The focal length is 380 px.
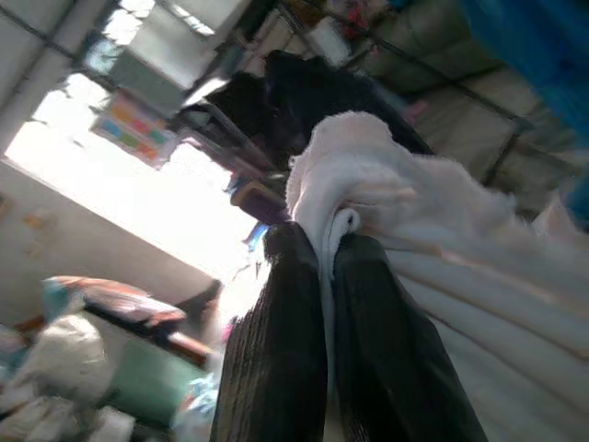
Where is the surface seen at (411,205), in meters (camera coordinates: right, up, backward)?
(0.032, 0.004, -0.103)

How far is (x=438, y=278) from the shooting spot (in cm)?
10.9

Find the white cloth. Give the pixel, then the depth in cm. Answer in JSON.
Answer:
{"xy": [386, 193], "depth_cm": 9.7}

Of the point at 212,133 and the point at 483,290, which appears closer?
the point at 483,290

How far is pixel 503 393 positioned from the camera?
97 mm

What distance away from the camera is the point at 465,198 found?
0.374ft

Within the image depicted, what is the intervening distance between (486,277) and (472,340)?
0.064 feet

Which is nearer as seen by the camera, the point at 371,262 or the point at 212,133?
the point at 371,262

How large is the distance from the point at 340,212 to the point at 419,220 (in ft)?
0.11

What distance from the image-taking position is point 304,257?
72 mm

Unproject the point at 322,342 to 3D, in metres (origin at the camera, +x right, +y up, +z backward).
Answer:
(0.004, -0.020, -0.061)

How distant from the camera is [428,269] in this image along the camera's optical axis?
0.359 feet

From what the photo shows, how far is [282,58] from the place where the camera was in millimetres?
578

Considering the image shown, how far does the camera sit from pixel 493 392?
9.7cm

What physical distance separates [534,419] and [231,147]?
4.060ft

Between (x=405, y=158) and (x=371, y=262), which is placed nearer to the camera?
(x=371, y=262)

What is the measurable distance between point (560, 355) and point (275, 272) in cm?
8.7

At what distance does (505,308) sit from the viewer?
0.11 meters
